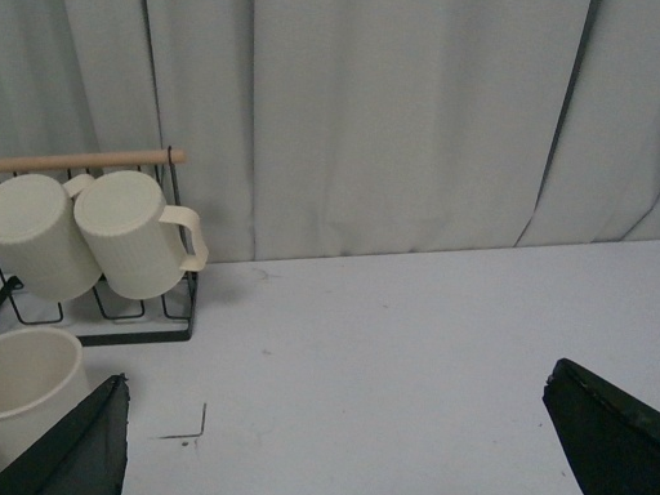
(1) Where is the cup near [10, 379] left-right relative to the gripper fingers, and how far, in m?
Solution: It's 0.219 meters to the left.
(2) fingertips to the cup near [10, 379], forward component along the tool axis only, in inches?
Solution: 9.0 inches forward.
